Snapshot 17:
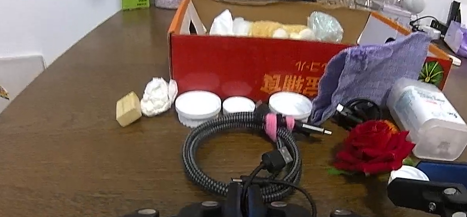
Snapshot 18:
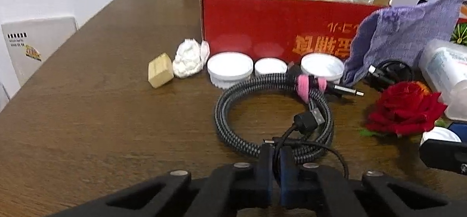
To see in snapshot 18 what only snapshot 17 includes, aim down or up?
up
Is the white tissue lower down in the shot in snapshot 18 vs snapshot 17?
no
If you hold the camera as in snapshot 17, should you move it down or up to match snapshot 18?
down
